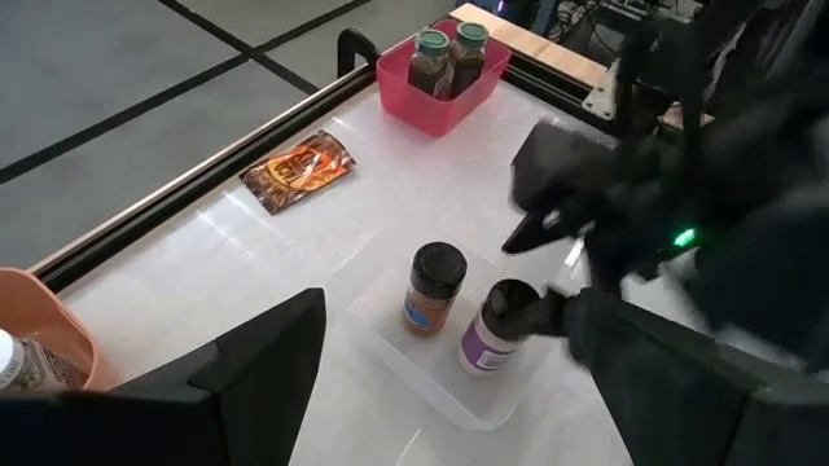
how should u move the fingers to reach the purple-labelled jar @ (494, 329) (side, height, depth)
Use millimetres.
49 millimeters to the right, 123 millimeters down, 185 millimeters forward.
